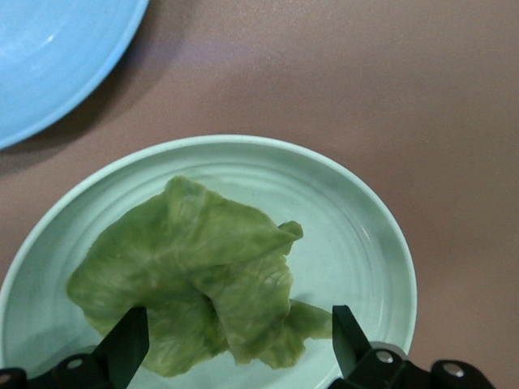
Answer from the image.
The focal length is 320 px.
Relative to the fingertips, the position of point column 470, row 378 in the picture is lower.
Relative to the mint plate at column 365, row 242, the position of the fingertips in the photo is lower.
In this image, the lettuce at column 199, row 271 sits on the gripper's left.
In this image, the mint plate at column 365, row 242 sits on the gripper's right.
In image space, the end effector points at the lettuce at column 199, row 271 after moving up.
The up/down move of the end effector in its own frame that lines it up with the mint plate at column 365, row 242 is 0.034 m up.
